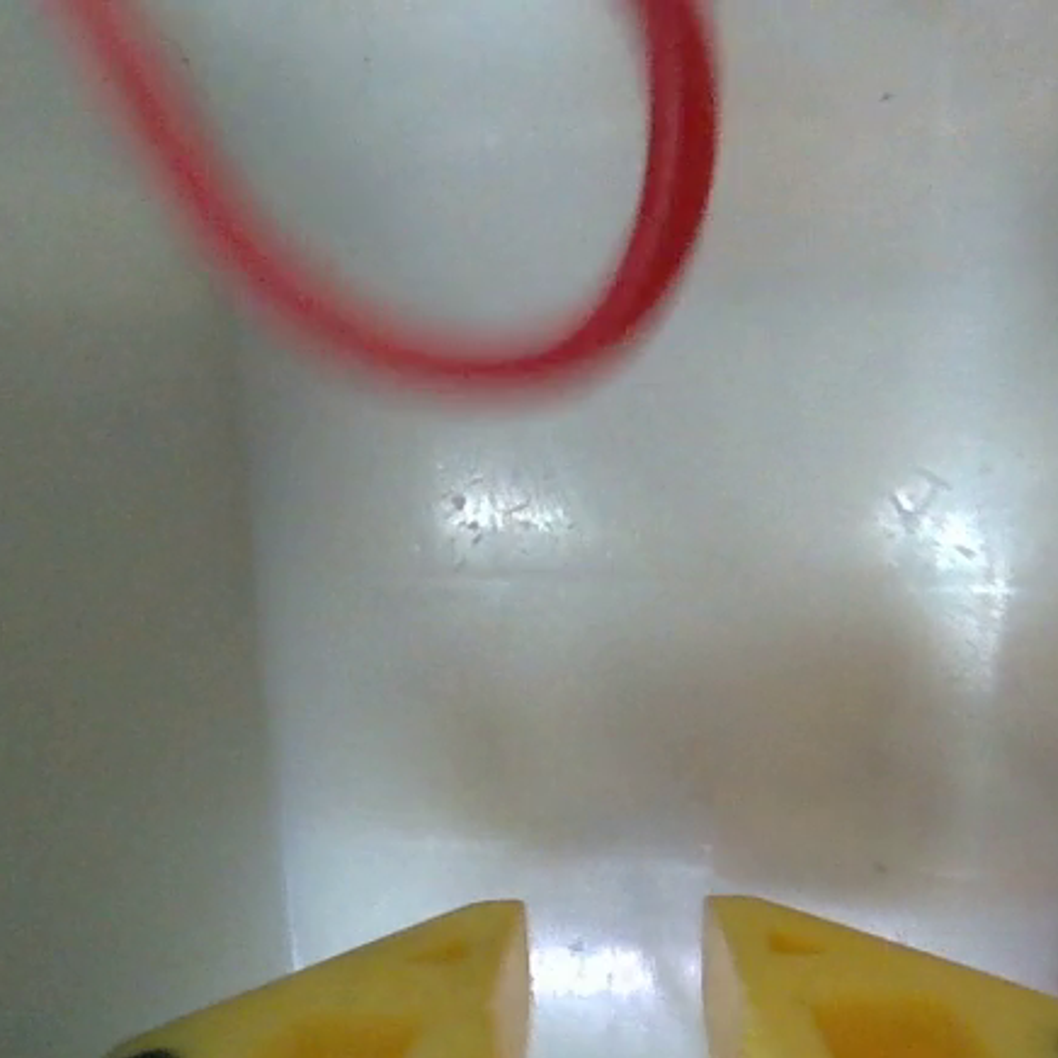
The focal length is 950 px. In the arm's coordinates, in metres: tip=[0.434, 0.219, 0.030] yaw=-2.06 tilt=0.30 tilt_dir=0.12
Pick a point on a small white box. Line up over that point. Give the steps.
Small white box: at (600, 632)
Going straight down, the gripper lands at: (632, 885)
Error right in the picture ≈ -0.003 m
Error up in the picture ≈ 0.029 m
Picture right, in the arm's axes = (cos(yaw), sin(yaw)) = (cos(-2.06), sin(-2.06)) = (-0.470, -0.883)
Picture up, in the arm's axes = (-sin(yaw), cos(yaw)) = (0.883, -0.470)
Move = error right × picture right + error up × picture up = -0.003 × (-0.470, -0.883) + 0.029 × (0.883, -0.470) = (0.027, -0.011) m
Goal = tip + move = (0.434, 0.219) + (0.027, -0.011) = (0.461, 0.208) m
Length of the move = √(0.027² + (-0.011)²) = 0.029 m
Lined up to begin with (within 0.02 m)? 0.029 ≥ 0.02, so no
